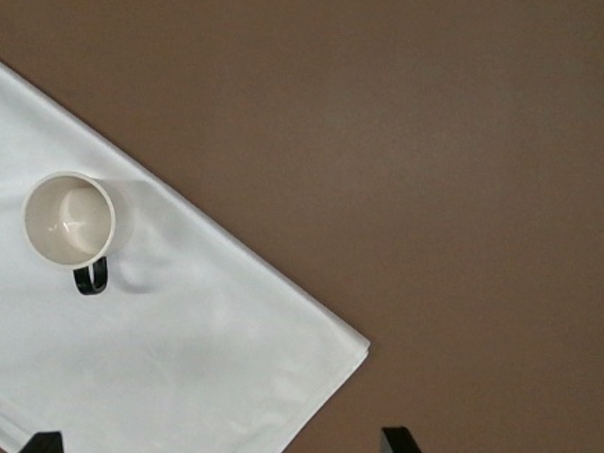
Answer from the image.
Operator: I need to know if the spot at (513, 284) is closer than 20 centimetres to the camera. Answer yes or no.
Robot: no
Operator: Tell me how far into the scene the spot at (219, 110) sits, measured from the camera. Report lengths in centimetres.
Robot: 41.7 centimetres
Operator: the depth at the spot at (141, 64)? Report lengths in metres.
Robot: 0.415 metres
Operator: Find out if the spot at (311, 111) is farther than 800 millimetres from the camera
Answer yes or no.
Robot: no
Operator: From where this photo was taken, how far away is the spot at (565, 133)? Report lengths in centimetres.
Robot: 41.0 centimetres
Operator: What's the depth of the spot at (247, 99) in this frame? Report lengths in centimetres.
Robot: 41.5 centimetres
